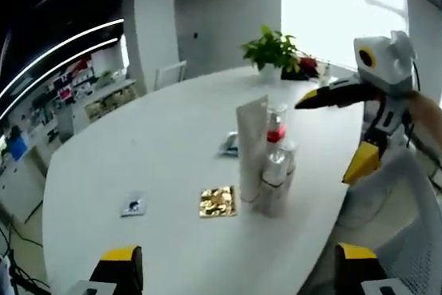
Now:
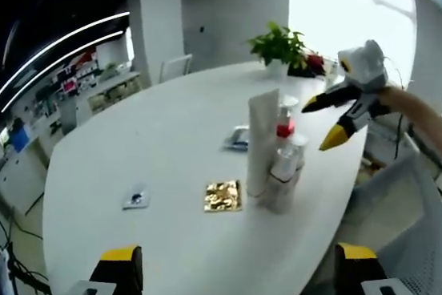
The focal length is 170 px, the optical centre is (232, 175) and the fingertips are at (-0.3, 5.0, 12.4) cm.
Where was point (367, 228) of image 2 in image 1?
[362, 229]
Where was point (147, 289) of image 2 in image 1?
[147, 289]
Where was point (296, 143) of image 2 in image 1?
[286, 147]
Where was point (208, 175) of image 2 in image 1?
[203, 181]
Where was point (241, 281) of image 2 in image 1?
[237, 285]
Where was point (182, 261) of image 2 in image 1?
[180, 266]
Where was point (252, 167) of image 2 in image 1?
[244, 172]
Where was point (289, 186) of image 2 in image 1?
[281, 190]
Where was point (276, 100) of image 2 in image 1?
[265, 107]
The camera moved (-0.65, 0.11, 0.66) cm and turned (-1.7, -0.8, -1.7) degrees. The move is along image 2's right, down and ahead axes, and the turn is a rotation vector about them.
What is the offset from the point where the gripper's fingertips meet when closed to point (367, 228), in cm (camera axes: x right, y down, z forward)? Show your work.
Match in image 1: (362, 229)
Lens distortion: too large to triangulate
Depth ≈ 22.4 cm
Right of the camera ≈ 24.2 cm
Down from the camera ≈ 9.7 cm
From the fingertips = (right, down, depth) − fingertips = (24.2, 9.7, 22.4) − (-0.3, 5.0, 12.4) = (24.5, 4.7, 10.0) cm
Between the fingers? no
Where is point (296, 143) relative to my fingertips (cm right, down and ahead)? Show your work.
Match in image 1: (286, 147)
Lens distortion: small
With the camera's turn undone = (286, 147) rotated by (1.7, 0.8, 1.7) degrees = (290, 143)
Disparity in x = 290 − 296 = -6 px, too small to triangulate
Depth ≈ 20.6 cm
Right of the camera ≈ 8.2 cm
Down from the camera ≈ -4.1 cm
From the fingertips = (right, down, depth) − fingertips = (8.2, -4.1, 20.6) − (-0.3, 5.0, 12.4) = (8.5, -9.1, 8.2) cm
Between the fingers? no
